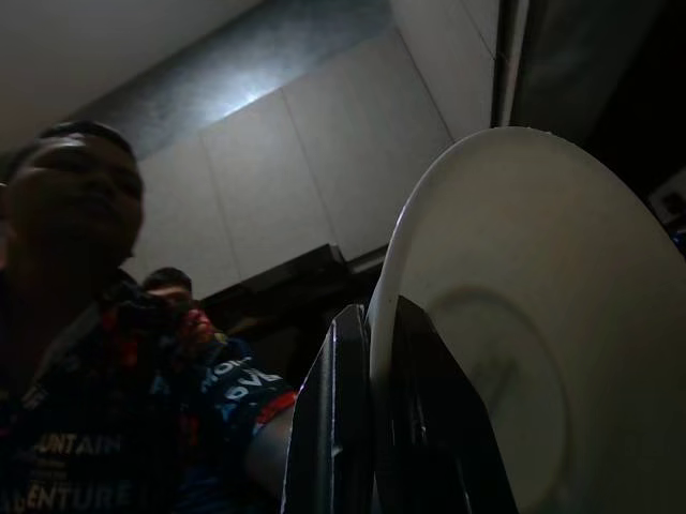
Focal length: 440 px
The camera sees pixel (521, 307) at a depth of 150 mm.
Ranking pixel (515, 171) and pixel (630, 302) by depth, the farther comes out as pixel (630, 302).
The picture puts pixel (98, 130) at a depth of 571 mm.
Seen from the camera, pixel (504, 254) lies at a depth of 147 mm.
